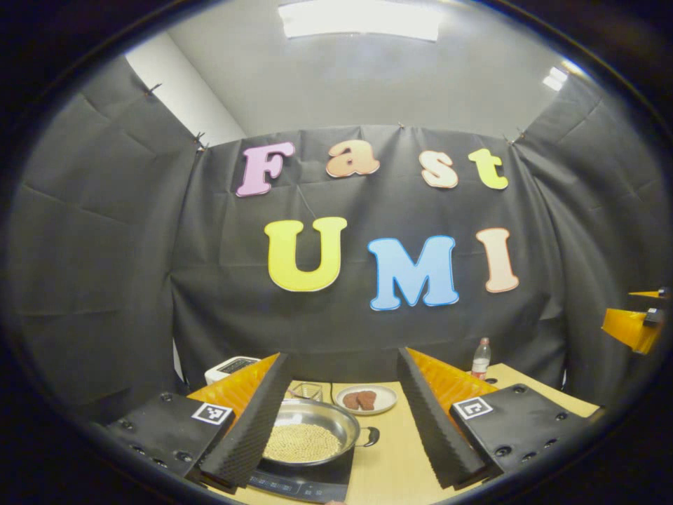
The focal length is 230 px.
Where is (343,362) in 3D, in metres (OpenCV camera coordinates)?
(0.027, 0.499, 0.801)

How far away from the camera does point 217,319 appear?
0.864 meters

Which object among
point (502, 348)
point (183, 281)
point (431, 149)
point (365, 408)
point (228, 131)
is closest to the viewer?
point (365, 408)

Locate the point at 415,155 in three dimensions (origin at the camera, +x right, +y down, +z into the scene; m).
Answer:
(0.402, -0.564, 0.998)

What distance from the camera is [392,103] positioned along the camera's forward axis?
176.0cm

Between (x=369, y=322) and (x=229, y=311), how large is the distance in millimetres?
599

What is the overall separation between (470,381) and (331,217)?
35.63 inches

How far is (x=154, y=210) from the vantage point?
774mm

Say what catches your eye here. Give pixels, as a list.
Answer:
- pot [308, 431]

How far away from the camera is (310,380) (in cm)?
79.2

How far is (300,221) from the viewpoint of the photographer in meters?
0.953

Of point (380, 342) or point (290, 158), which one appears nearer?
point (380, 342)

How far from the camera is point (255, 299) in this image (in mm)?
879

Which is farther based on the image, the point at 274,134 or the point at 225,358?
the point at 274,134

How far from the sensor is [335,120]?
2101mm

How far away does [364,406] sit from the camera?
55.2cm

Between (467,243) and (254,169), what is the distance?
111.9 centimetres

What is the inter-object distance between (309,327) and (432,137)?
4.176ft
